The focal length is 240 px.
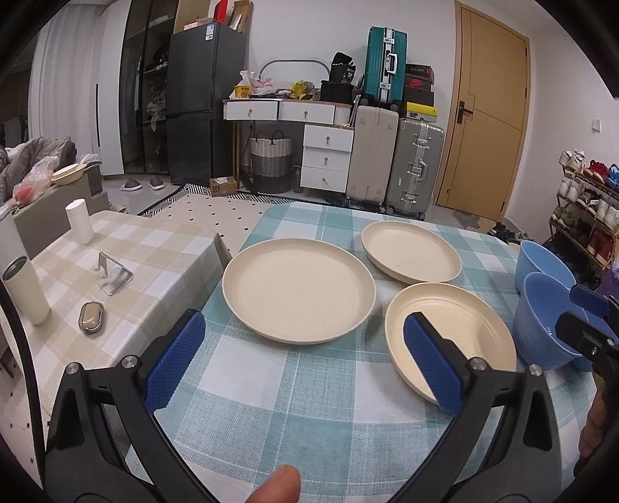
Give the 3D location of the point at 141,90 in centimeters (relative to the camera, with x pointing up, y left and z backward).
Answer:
(198.1, 210.3, -207.4)

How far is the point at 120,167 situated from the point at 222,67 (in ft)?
7.26

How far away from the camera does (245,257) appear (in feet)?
1.35

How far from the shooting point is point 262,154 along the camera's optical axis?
6.875ft

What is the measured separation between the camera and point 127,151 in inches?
99.93

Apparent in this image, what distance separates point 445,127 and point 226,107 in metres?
2.27

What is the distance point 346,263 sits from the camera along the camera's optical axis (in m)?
0.42

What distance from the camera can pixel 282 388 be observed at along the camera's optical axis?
0.778ft

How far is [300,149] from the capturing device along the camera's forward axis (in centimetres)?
224.5

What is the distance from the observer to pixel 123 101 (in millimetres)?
2156

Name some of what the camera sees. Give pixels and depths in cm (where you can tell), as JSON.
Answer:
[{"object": "beige checked table", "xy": [128, 248], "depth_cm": 59.2}, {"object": "flask", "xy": [25, 290]}, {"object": "metal stand", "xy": [112, 271], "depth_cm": 49.1}, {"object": "small grey case", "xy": [91, 317]}, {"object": "teal checked table", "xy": [310, 402], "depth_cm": 22.3}, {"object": "white cup", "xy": [79, 226]}]

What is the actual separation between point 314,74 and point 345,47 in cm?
47.0

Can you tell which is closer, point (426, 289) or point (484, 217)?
point (426, 289)

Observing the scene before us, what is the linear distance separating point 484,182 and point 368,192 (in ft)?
5.39

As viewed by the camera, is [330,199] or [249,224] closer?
[249,224]

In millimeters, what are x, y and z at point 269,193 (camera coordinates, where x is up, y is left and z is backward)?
(473, 319, -2266)

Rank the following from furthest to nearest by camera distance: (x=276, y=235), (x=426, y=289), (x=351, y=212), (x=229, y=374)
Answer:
1. (x=351, y=212)
2. (x=276, y=235)
3. (x=426, y=289)
4. (x=229, y=374)

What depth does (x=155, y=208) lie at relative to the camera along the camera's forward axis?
6.057 ft
